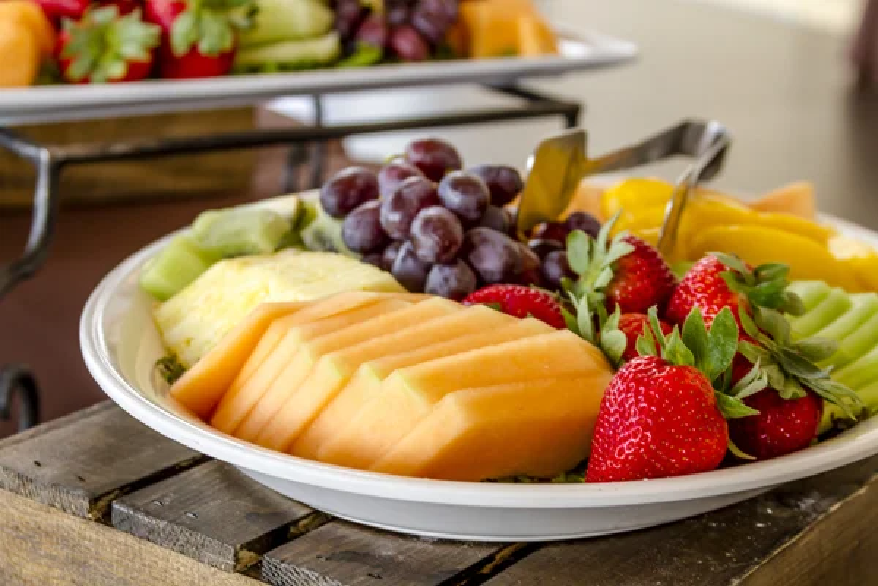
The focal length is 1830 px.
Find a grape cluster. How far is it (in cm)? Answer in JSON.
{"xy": [447, 224], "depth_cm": 68.7}
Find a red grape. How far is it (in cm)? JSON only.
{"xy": [407, 205], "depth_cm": 70.3}
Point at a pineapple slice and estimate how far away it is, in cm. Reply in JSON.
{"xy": [256, 287], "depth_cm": 68.4}
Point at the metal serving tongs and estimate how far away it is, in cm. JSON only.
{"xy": [577, 166], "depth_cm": 78.0}
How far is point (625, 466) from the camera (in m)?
0.585
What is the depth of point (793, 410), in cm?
61.1
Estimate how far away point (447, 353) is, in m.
0.619
